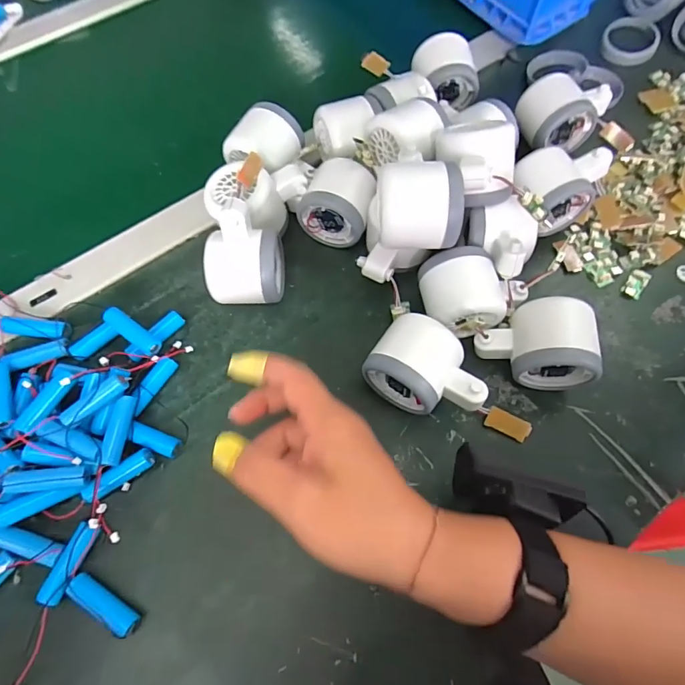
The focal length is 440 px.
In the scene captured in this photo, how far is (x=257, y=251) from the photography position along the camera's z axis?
0.333 m

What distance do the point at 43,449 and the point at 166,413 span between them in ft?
0.265

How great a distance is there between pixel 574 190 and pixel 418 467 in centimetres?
25.6

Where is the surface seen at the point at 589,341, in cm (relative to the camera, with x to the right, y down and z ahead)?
(17.6, -0.1, 31.3)

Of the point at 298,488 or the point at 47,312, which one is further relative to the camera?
the point at 47,312

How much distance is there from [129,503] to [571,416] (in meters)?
0.335

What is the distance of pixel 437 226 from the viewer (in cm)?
29.7

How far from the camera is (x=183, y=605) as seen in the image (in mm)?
295

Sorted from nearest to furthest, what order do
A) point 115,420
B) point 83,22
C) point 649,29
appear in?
1. point 115,420
2. point 649,29
3. point 83,22

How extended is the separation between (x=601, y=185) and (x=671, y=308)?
0.127m

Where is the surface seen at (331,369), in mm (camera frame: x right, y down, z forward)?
(-9, 22, 357)

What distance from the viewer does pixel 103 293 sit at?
38.7cm

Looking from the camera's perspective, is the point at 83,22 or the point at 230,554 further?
the point at 83,22

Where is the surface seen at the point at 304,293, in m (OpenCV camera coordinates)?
(-0.033, -0.043, 0.385)

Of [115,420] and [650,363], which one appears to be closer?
[115,420]

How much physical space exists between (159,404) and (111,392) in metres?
0.036

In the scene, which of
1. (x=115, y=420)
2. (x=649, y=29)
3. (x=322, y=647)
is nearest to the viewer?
(x=322, y=647)

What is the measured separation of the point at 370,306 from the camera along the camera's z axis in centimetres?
38.0

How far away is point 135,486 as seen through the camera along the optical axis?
0.321 metres

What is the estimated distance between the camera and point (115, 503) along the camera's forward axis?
0.315 meters

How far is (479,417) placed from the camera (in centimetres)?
33.9

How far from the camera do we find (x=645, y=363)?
0.347 m

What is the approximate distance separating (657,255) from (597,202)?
0.069 metres
